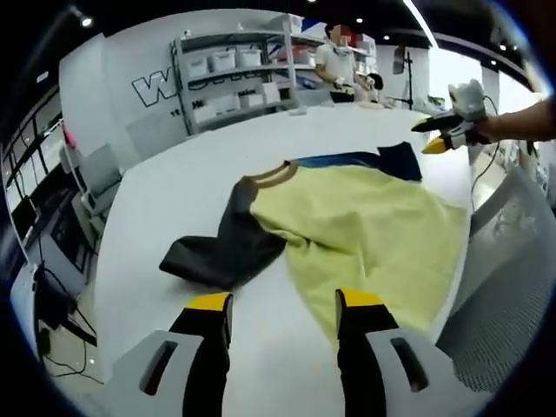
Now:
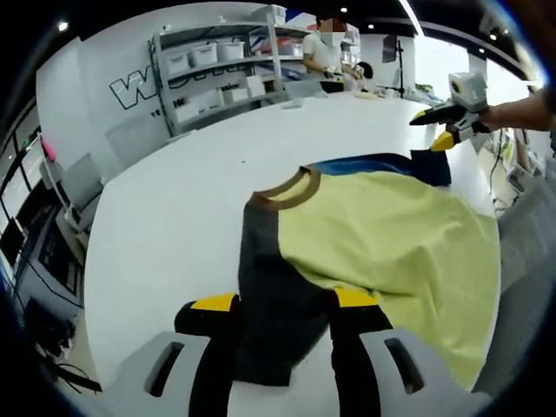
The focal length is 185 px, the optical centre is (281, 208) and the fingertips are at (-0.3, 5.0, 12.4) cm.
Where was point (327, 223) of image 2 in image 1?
[292, 197]
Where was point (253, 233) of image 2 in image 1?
[235, 200]
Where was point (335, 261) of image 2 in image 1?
[288, 219]
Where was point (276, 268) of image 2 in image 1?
[244, 220]
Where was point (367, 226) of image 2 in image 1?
[321, 200]
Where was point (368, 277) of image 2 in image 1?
[308, 230]
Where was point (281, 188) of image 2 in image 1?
[266, 175]
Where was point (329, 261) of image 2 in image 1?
[282, 218]
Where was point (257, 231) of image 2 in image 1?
[238, 199]
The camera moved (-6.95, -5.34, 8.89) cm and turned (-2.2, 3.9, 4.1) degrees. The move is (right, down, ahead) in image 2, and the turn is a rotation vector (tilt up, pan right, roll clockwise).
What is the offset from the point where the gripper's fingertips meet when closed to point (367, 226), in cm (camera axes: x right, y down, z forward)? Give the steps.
In image 1: (321, 200)
Lens distortion: too large to triangulate
Depth ≈ 23.1 cm
Right of the camera ≈ 11.6 cm
Down from the camera ≈ 2.4 cm
From the fingertips = (right, down, depth) − fingertips = (11.6, 2.4, 23.1) − (-0.3, 5.0, 12.4) = (11.9, -2.6, 10.7) cm
Would the fingertips close on that exact spot? no
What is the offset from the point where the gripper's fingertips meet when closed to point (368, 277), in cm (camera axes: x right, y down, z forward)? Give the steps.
In image 1: (308, 230)
Lens distortion: too large to triangulate
Depth ≈ 17.0 cm
Right of the camera ≈ 9.2 cm
Down from the camera ≈ 7.3 cm
From the fingertips = (right, down, depth) − fingertips = (9.2, 7.3, 17.0) − (-0.3, 5.0, 12.4) = (9.5, 2.3, 4.6) cm
Would the fingertips close on that exact spot? no
